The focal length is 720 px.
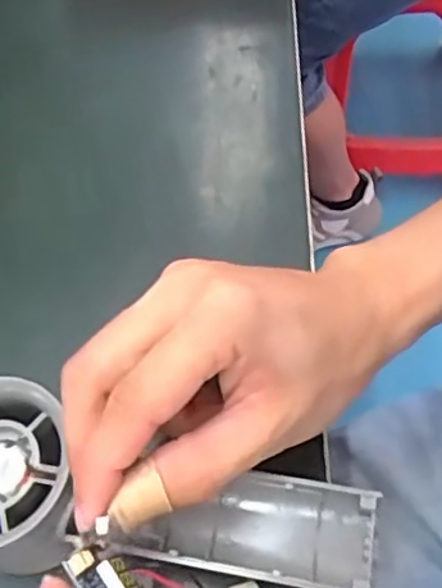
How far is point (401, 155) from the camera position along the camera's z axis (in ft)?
3.572

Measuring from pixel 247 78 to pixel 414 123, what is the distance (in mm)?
1012

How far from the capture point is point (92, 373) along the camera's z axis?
0.235 meters

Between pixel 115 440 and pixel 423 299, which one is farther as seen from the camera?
pixel 423 299

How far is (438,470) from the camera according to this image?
41.0 cm

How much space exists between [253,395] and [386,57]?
3.898 ft

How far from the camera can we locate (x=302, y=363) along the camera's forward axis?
241 mm

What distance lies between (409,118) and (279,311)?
1183 millimetres

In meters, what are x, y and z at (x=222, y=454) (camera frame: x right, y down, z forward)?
(0.001, 0.050, 0.235)

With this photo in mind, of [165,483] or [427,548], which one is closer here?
[165,483]

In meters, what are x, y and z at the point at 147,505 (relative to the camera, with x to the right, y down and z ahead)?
(-0.022, 0.065, 0.230)

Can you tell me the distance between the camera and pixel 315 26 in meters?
0.758

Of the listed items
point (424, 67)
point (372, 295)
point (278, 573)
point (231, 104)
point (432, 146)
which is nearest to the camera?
point (278, 573)

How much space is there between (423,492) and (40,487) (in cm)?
23.5

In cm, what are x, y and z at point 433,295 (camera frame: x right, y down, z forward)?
(8.5, 0.0, 28.7)

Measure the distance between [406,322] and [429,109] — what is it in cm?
114.5

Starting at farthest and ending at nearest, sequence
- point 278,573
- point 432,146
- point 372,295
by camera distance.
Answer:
point 432,146
point 372,295
point 278,573

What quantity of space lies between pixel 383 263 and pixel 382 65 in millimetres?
1111

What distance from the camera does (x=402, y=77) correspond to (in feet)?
4.301

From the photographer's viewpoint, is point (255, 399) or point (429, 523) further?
point (429, 523)

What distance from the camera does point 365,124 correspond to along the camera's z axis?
51.56 inches

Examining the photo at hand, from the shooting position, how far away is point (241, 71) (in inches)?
15.50

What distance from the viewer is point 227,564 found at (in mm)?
252
